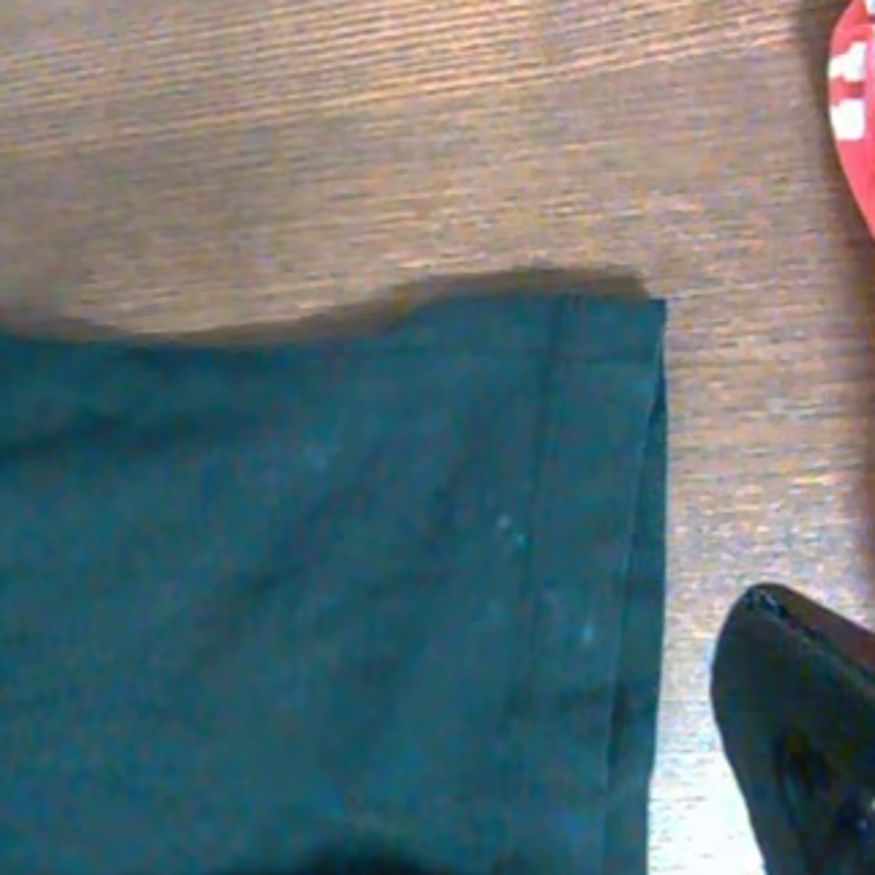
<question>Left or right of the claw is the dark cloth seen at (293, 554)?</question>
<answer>Left for the dark cloth.</answer>
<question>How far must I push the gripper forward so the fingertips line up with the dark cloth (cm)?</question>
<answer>Roughly 11.9 cm.</answer>
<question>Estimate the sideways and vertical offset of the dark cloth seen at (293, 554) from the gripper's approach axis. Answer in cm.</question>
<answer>It's 1.2 cm left and 5.6 cm down.</answer>
